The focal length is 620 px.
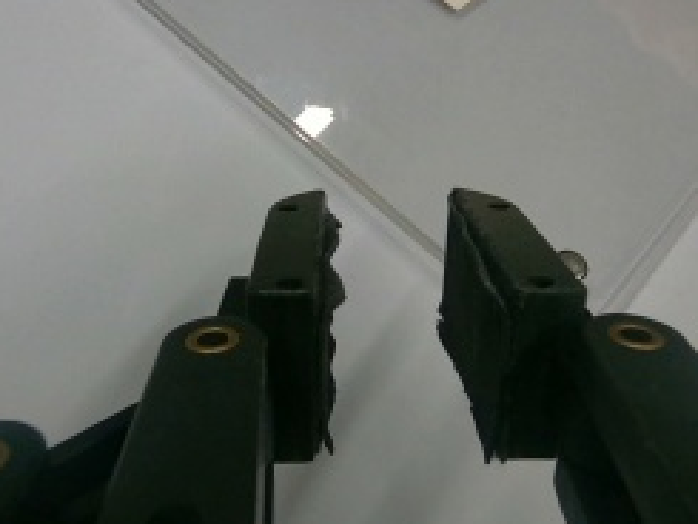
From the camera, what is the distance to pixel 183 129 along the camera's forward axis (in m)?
0.151

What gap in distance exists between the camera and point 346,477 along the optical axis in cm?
11.8

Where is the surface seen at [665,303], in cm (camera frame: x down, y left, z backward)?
(1.0, -7.7, -15.0)

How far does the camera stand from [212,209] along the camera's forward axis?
142mm

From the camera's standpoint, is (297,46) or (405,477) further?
(297,46)

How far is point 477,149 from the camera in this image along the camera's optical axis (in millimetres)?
163

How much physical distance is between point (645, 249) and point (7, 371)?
0.148m

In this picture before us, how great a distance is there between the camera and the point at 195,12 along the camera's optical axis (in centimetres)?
17.0

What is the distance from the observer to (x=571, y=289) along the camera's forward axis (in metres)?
0.077

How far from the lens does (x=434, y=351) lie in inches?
5.27

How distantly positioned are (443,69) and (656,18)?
83 millimetres

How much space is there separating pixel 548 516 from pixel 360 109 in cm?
10.6

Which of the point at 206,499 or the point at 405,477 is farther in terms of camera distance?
the point at 405,477

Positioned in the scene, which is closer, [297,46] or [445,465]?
[445,465]

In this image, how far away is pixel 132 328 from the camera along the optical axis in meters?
0.126

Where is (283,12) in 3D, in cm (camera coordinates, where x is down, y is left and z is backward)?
(-7.0, 1.9, -17.5)

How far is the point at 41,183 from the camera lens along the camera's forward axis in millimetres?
138

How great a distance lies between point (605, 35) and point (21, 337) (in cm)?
18.3

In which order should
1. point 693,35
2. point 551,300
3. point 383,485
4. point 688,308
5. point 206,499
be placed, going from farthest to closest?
point 693,35
point 688,308
point 383,485
point 551,300
point 206,499

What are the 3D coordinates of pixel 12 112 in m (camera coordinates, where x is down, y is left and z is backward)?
(-0.035, 0.079, -0.145)

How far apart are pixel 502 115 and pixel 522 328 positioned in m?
0.107

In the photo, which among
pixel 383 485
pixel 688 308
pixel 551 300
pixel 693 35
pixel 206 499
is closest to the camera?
pixel 206 499

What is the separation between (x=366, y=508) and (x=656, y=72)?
157 millimetres
